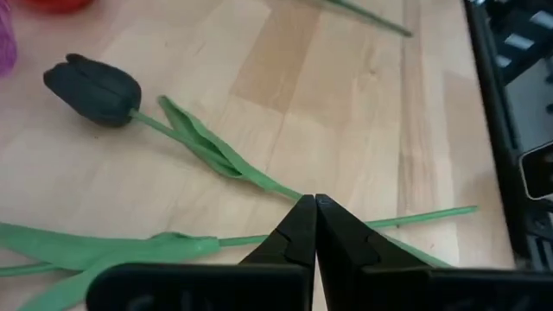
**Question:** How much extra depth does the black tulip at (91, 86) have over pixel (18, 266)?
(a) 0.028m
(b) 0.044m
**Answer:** (a)

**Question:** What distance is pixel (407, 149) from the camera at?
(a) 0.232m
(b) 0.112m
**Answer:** (a)

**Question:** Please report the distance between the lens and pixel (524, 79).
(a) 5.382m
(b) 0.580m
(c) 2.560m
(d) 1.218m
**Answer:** (b)

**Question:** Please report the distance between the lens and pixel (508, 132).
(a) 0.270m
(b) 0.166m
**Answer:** (a)

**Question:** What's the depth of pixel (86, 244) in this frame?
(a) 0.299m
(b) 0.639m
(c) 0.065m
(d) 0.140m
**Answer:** (d)

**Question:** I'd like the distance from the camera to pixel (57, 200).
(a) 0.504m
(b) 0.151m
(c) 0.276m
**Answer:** (b)

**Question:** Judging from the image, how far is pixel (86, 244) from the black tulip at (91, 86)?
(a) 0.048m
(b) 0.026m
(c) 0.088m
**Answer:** (c)

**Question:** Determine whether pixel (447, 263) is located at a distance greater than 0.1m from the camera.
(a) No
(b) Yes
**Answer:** (b)

